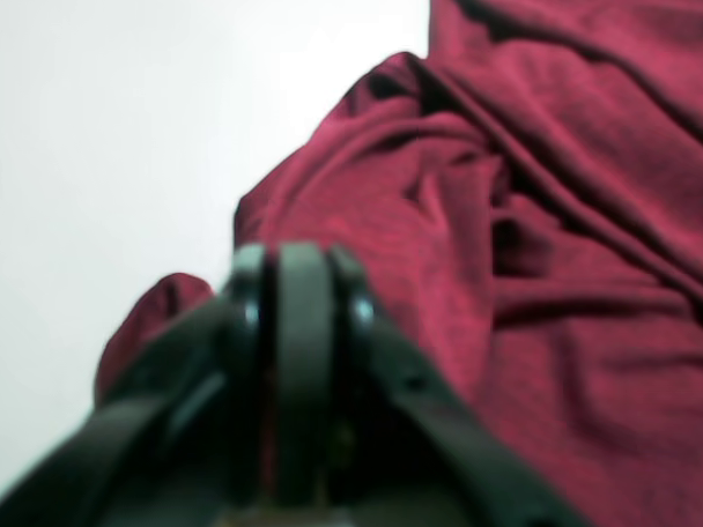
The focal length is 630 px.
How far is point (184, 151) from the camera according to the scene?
0.215m

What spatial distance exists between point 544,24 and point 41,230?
191 mm

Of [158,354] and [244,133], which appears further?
[244,133]

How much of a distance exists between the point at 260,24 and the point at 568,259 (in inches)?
5.39

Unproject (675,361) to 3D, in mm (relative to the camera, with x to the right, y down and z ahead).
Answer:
(100, 31, 206)

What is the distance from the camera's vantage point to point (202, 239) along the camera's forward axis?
0.204 metres

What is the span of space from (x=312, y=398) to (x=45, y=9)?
20.1 cm

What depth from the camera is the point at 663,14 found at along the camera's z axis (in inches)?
10.06

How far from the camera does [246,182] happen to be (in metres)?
0.214

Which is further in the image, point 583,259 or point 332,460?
point 583,259

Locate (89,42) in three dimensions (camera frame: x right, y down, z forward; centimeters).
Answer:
(-9.4, -7.9, 22.5)

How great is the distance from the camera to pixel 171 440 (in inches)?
2.94

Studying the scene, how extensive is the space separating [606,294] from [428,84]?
92 mm

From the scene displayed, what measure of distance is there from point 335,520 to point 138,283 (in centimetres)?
9.5

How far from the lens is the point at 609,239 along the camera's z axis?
217 millimetres

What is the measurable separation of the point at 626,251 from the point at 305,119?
0.115 m

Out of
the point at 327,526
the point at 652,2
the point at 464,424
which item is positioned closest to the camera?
the point at 464,424

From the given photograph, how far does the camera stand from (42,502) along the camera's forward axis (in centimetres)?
5.9

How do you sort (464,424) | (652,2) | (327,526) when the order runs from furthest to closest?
1. (652,2)
2. (327,526)
3. (464,424)

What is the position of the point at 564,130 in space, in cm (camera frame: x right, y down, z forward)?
(7.1, -4.5, 22.9)

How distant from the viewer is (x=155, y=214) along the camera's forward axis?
0.205m

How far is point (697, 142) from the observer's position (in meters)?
0.233
